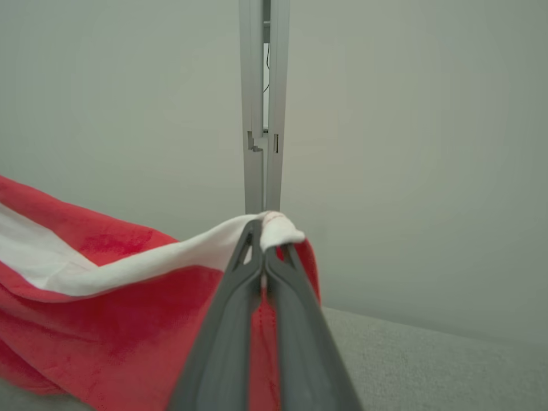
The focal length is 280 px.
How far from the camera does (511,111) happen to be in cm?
41.2

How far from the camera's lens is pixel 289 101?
1.591 feet

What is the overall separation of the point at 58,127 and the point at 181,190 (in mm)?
357

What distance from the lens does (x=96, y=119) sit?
603 mm

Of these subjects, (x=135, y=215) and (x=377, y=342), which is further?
(x=135, y=215)

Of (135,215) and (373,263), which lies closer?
(373,263)

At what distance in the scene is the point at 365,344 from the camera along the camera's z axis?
0.29 metres

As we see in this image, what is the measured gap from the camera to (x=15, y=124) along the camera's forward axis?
2.214 ft

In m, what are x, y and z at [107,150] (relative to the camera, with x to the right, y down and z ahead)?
(-0.391, -0.129, 0.630)

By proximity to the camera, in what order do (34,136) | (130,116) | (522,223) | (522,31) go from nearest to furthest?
(522,31) < (522,223) < (130,116) < (34,136)

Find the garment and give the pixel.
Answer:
(60,268)

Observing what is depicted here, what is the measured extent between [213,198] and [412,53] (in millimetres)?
434

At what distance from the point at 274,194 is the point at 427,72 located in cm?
31.6

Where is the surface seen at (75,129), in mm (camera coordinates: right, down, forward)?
(-474, -181, 631)

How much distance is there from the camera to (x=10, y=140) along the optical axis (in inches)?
27.76

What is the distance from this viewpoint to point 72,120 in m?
0.62

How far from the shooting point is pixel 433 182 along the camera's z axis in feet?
1.57

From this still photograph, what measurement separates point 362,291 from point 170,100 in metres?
0.55
